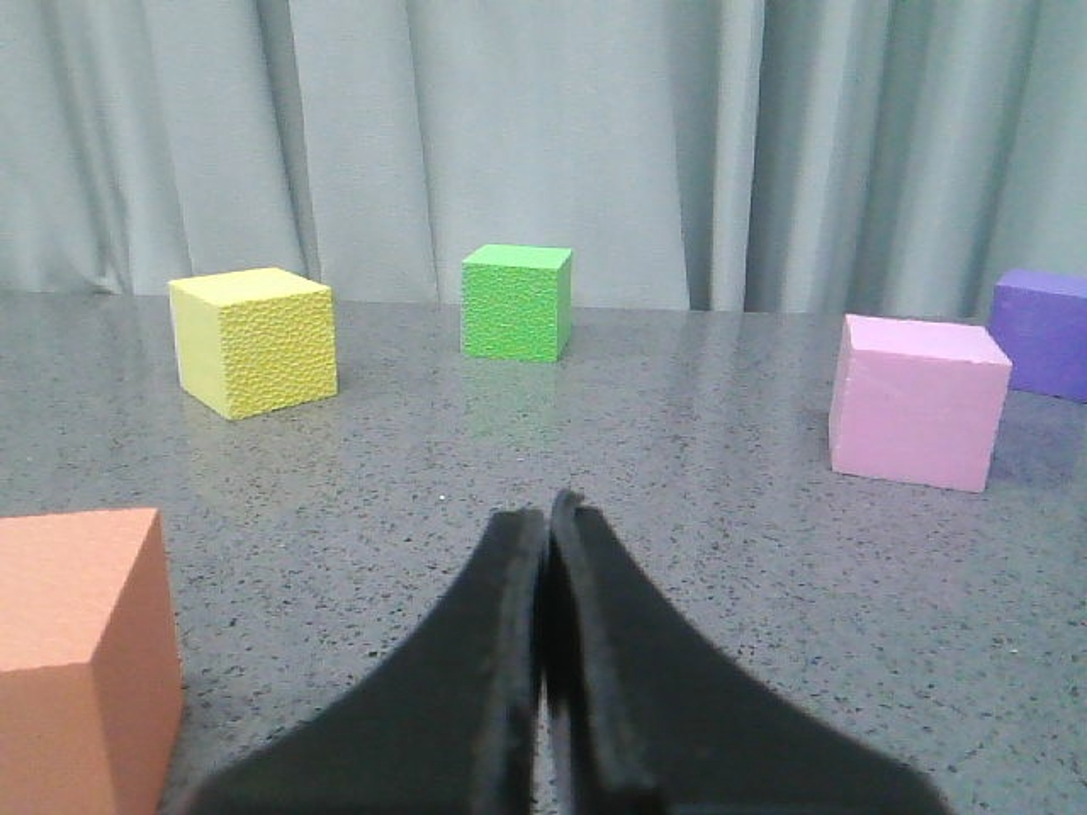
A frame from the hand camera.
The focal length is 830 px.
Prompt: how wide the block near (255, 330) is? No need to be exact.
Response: 3 in

